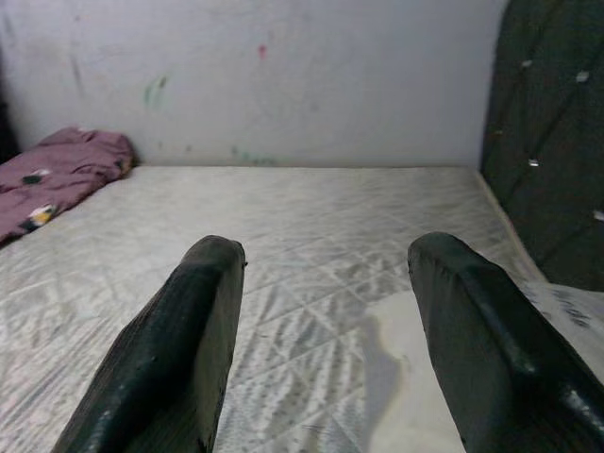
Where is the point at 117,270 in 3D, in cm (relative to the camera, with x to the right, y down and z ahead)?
(-40.3, 10.4, 84.1)

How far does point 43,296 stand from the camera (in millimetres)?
776

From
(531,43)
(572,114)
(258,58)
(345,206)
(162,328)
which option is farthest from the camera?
(258,58)

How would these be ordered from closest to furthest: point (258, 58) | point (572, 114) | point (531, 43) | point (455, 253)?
1. point (455, 253)
2. point (572, 114)
3. point (531, 43)
4. point (258, 58)

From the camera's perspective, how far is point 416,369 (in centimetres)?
39.2

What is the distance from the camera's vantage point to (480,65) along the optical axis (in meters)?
1.058

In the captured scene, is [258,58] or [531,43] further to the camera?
[258,58]

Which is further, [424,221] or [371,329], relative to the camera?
[424,221]

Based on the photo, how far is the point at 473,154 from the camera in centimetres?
117.4

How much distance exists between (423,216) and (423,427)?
0.660 metres

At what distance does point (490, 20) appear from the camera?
1.003m

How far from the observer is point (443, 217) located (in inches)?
36.26

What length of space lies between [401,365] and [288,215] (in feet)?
2.066

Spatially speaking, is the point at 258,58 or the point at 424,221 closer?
the point at 424,221

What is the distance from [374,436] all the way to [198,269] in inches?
14.23

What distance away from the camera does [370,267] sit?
2.536 feet

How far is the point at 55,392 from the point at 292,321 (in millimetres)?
365

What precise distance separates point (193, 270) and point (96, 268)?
89.6 cm

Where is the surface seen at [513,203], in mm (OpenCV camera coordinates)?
(476, -43, 856)

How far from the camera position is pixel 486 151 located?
1083 mm

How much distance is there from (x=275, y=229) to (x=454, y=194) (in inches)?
19.19

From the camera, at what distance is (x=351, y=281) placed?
738mm

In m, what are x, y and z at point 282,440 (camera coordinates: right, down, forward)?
(-0.023, 0.268, 0.472)
